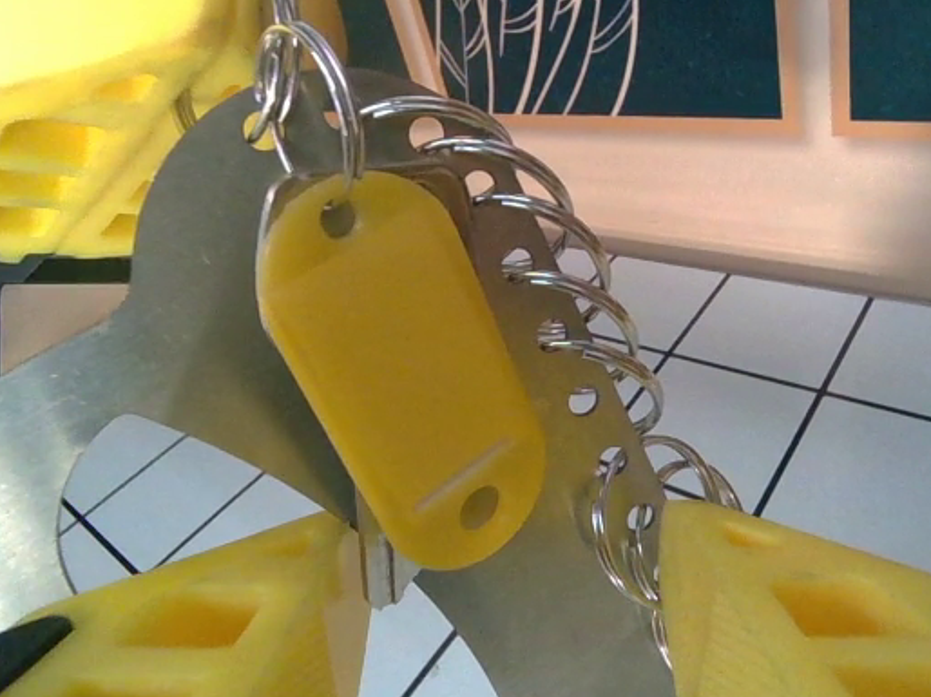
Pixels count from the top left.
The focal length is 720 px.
claw alignment to the yellow key tag at (x=375, y=308): 15 mm left, 35 mm up.
